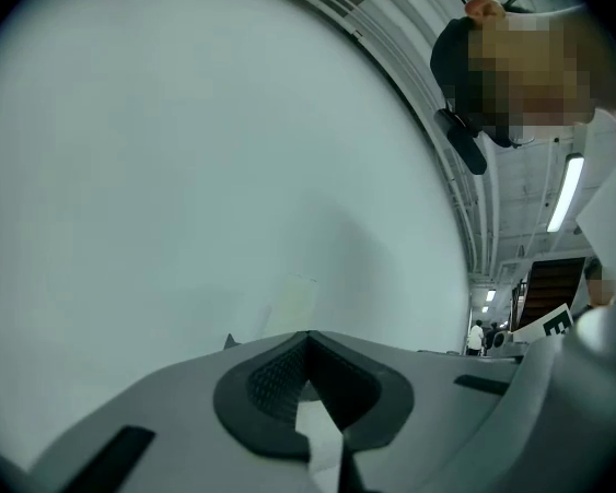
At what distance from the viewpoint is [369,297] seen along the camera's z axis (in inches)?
13.84

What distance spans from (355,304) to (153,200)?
0.367m

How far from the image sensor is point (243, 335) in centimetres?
18.5

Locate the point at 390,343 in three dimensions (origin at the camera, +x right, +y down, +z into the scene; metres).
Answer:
(0.236, 0.275, 0.400)

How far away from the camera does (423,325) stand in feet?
1.895

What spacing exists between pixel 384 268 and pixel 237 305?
35.7 cm

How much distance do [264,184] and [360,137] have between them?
35.5 cm

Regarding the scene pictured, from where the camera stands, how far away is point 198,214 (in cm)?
17.1

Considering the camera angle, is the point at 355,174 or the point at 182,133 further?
the point at 355,174

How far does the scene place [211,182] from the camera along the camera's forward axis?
0.182 m

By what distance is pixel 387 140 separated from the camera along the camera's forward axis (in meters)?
0.538

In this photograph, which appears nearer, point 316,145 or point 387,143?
point 316,145

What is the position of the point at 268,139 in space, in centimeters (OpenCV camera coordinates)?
(-6.2, -17.3, 23.6)

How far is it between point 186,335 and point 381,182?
21.26 inches

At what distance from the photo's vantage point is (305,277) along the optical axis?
9.94 inches

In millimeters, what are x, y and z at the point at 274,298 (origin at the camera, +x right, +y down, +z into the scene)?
(-47, 72, 217)

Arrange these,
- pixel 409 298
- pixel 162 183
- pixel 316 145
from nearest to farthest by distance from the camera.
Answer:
1. pixel 162 183
2. pixel 316 145
3. pixel 409 298

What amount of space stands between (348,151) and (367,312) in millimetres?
376

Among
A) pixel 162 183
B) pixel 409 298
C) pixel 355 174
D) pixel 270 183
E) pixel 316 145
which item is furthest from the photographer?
pixel 409 298

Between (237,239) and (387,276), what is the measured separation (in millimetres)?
376

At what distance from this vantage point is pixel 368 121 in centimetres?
46.4

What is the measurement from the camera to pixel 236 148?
0.670 feet

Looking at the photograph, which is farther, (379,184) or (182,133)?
(379,184)
